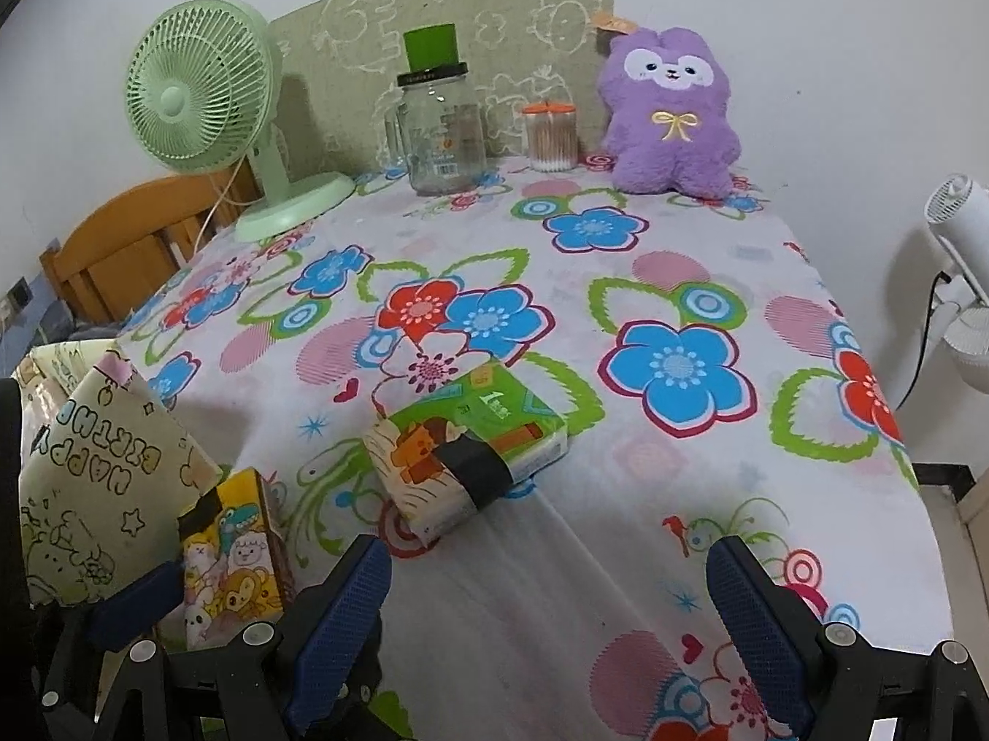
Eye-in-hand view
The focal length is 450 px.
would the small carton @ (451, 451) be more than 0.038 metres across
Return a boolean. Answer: True
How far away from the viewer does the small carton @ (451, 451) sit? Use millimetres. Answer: 167 millimetres.
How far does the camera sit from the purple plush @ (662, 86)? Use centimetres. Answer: 33.2 centimetres.
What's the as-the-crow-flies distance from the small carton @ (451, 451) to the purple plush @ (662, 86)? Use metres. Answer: 0.397 metres.
